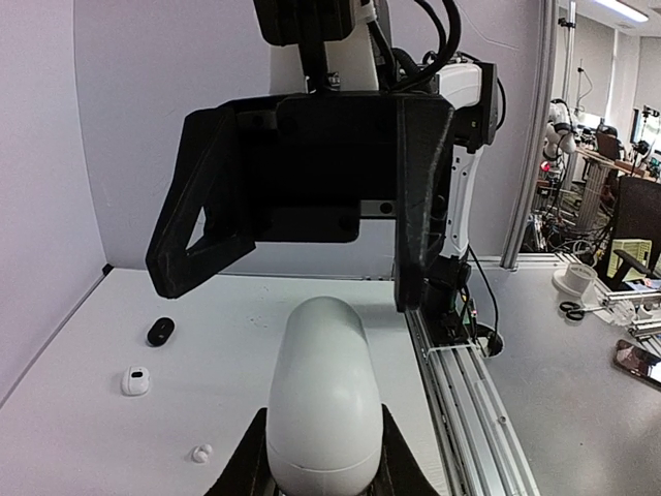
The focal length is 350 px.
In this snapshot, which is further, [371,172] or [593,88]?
[593,88]

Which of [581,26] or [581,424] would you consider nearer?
[581,424]

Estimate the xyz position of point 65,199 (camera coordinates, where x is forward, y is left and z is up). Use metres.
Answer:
(0.641, 0.571, 0.094)

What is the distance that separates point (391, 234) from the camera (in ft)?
2.579

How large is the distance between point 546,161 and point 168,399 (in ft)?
8.810

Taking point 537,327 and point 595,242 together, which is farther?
point 595,242

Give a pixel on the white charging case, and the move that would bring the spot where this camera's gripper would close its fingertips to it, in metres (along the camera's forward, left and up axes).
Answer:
[320, 403], offset (-0.032, 0.000, 0.022)

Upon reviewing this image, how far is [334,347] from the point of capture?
0.252ft

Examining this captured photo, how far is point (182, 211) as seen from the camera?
0.106 meters

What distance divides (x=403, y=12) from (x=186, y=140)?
0.646m

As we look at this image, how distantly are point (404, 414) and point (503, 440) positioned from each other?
0.502 feet

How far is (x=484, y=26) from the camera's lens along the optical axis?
58.4cm

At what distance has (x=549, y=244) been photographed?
233.2 centimetres

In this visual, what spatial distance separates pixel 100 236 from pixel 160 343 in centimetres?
41.7

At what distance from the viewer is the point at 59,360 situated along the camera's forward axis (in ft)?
1.648

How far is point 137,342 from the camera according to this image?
0.573 m

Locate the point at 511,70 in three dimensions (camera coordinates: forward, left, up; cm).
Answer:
(62.5, -41.4, 37.1)

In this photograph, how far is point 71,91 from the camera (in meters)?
0.608
